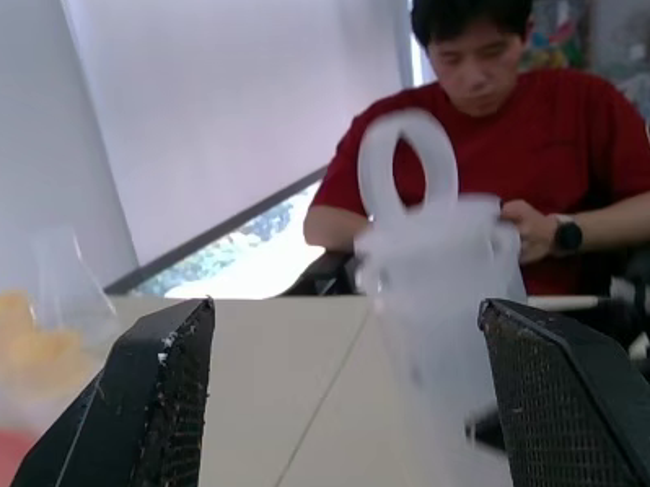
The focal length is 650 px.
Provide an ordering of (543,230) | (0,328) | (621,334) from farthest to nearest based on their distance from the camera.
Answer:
(543,230), (0,328), (621,334)

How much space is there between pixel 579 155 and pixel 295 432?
80.5 cm

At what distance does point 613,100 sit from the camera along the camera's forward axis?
1100 mm

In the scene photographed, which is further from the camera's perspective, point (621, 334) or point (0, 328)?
point (0, 328)

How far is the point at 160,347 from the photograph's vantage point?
0.08 metres

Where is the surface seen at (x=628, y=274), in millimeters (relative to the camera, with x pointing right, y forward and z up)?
(94, 203, -10)

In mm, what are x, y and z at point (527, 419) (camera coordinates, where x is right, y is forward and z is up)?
(28, 88, -24)

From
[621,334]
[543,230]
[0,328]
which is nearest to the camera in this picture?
[621,334]

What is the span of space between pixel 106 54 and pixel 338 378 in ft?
2.33

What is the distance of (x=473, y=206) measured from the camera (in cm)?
16.6

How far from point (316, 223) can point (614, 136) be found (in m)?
0.52

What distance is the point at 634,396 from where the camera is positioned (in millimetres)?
70

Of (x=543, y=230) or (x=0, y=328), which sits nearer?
(x=0, y=328)

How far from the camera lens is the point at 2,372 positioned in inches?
19.36

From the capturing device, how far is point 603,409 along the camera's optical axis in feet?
0.23

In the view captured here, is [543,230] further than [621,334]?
Yes

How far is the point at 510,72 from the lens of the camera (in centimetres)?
105.5

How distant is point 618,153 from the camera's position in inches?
42.34

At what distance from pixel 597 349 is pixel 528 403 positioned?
1.5 cm

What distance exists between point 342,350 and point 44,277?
0.32 m

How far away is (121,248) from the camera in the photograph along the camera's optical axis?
1.01m

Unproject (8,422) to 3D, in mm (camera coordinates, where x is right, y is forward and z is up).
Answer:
(-252, 489, -143)

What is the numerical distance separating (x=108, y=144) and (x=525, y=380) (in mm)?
1006
